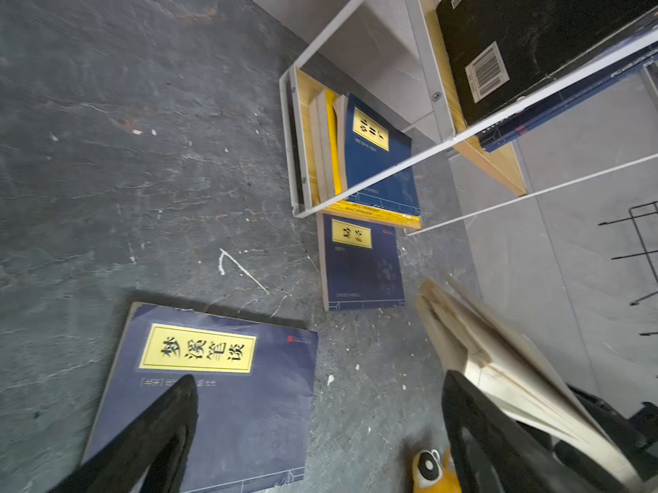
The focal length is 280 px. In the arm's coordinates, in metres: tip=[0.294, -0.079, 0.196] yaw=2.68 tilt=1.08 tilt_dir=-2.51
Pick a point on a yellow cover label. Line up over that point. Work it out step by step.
Yellow cover label: pixel (181, 348)
Spot straight below the gripper: (168, 382)
Gap right in the image ≈ 0.001 m
Gap up in the image ≈ 0.023 m
Image right, in the arm's axes = (cos(yaw), sin(yaw)) = (cos(2.68), sin(2.68)) = (-0.895, 0.445)
Image up, in the arm's axes = (-sin(yaw), cos(yaw)) = (-0.445, -0.895)
Move = gap right × image right + gap up × image up = 0.001 × (-0.895, 0.445) + 0.023 × (-0.445, -0.895) = (-0.011, -0.020) m
New position = tip + move = (0.294, -0.079) + (-0.011, -0.020) = (0.283, -0.099) m
Distance to move = √((-0.011)² + (-0.020)²) = 0.023 m
Lined up before the move (within 0.02 m)? 0.023 ≥ 0.02, so no
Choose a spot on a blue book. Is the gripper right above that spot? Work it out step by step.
Blue book: pixel (249, 362)
Spot straight below the gripper: (168, 382)
Gap right in the image ≈ 0.064 m
Gap up in the image ≈ 0.014 m
Image right, in the arm's axes = (cos(yaw), sin(yaw)) = (cos(2.68), sin(2.68)) = (-0.895, 0.445)
Image up, in the arm's axes = (-sin(yaw), cos(yaw)) = (-0.445, -0.895)
Move = gap right × image right + gap up × image up = 0.064 × (-0.895, 0.445) + 0.014 × (-0.445, -0.895) = (-0.064, 0.016) m
New position = tip + move = (0.294, -0.079) + (-0.064, 0.016) = (0.230, -0.063) m
Distance to move = √((-0.064)² + 0.016²) = 0.066 m
Lined up (within 0.02 m)? 0.066 ≥ 0.02, so no
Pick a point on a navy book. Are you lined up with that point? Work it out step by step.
Navy book: pixel (373, 146)
Spot straight below the gripper: (168, 382)
Gap right in the image ≈ 0.179 m
Gap up in the image ≈ 0.265 m
Image right, in the arm's axes = (cos(yaw), sin(yaw)) = (cos(2.68), sin(2.68)) = (-0.895, 0.445)
Image up, in the arm's axes = (-sin(yaw), cos(yaw)) = (-0.445, -0.895)
Move = gap right × image right + gap up × image up = 0.179 × (-0.895, 0.445) + 0.265 × (-0.445, -0.895) = (-0.278, -0.158) m
New position = tip + move = (0.294, -0.079) + (-0.278, -0.158) = (0.016, -0.237) m
Distance to move = √((-0.278)² + (-0.158)²) = 0.320 m
Lined up (within 0.02 m)? 0.320 ≥ 0.02, so no
